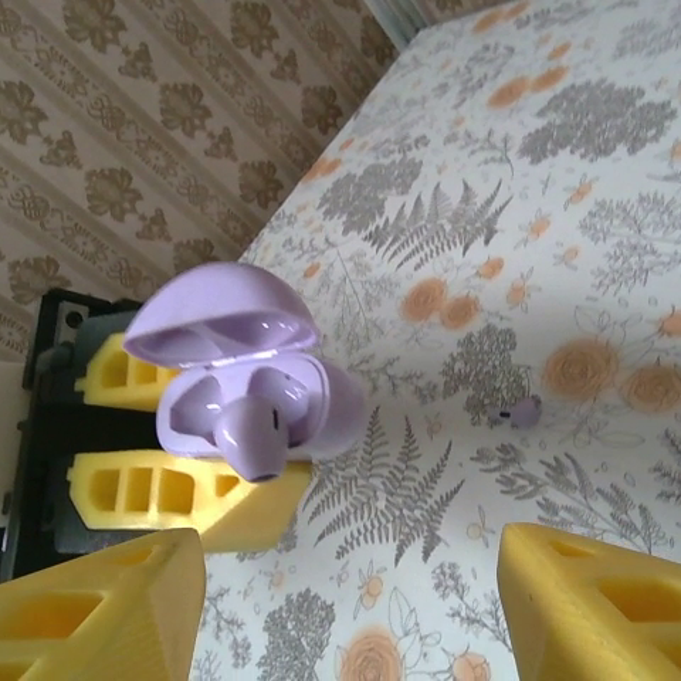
[request] Suppose a camera move to centre the lilac charging case at 224,322 is too large. Which side of centre will the lilac charging case at 224,322 end up on, left or right?
[A] left
[B] right
[reply] [B]
[request] A hand reaching in from which edge of the photo is more likely to knock the lilac charging case at 224,322, left or right?
[A] right
[B] left
[reply] [B]
